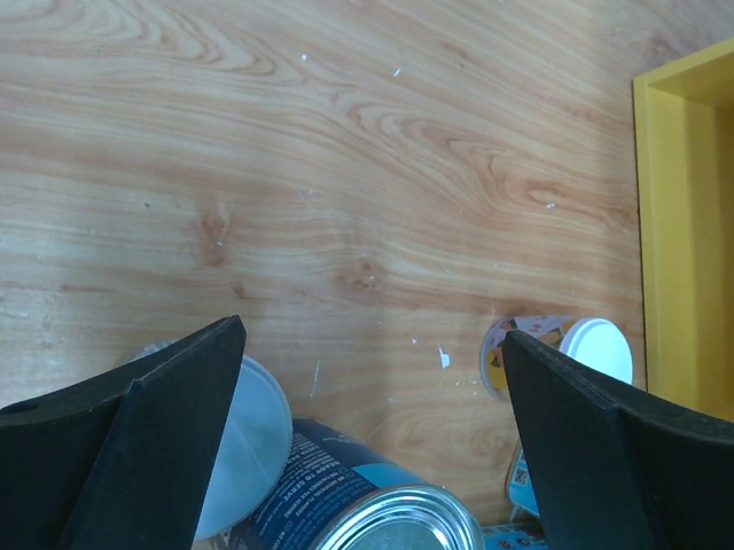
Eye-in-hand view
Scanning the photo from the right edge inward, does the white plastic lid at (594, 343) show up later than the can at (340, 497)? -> no
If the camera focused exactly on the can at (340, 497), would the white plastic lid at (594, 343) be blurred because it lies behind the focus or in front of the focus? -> behind the focus
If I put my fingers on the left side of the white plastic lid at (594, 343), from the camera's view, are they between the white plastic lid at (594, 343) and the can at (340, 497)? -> yes
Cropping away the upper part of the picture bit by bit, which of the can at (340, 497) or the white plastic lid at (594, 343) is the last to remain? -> the can
